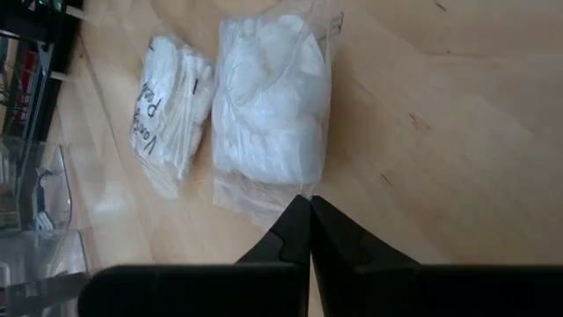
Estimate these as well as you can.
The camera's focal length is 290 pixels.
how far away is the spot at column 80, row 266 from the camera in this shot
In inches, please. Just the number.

13.5

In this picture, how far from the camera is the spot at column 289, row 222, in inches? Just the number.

3.2

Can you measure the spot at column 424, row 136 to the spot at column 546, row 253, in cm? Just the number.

4.8

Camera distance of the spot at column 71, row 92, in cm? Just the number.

41.8

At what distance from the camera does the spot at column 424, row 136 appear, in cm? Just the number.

10.4

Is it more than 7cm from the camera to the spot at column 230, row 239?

yes

